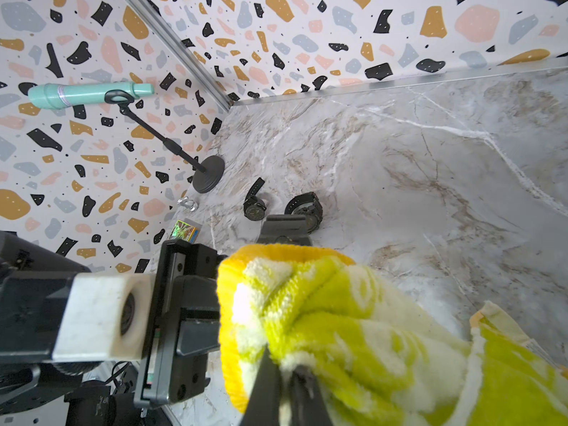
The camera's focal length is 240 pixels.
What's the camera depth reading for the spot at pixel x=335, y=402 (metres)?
0.078 m.
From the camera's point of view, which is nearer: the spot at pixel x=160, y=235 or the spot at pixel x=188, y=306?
The spot at pixel x=188, y=306.
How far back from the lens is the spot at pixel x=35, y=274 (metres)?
0.098 m.
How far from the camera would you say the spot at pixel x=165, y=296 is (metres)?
0.172 m.
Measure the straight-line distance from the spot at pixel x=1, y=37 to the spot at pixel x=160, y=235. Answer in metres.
0.521 m.
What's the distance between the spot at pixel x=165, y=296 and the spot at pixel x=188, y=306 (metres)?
0.024 m.
